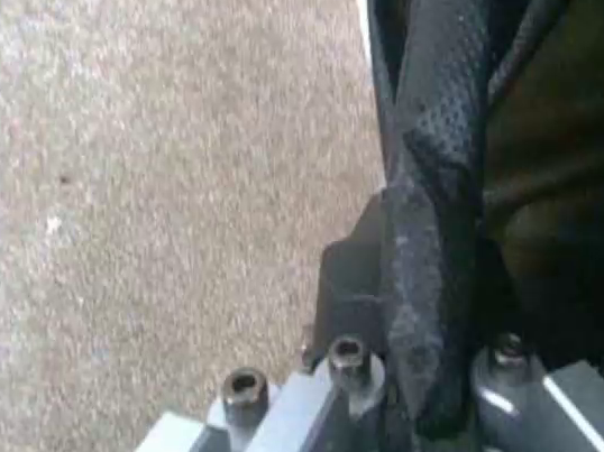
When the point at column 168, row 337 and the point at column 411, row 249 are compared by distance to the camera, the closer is the point at column 411, row 249.
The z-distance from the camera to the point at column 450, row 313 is 9.4 centimetres.
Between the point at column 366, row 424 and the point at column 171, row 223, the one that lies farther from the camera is the point at column 171, row 223.
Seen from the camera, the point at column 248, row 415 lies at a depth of 9.6 centimetres.
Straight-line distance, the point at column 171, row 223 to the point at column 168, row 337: 5.5 centimetres.
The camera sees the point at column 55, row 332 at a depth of 34.1 centimetres.
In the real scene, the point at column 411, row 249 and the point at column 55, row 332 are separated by 29.8 centimetres, point to point.
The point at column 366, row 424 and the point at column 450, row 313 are 2.1 centimetres apart.
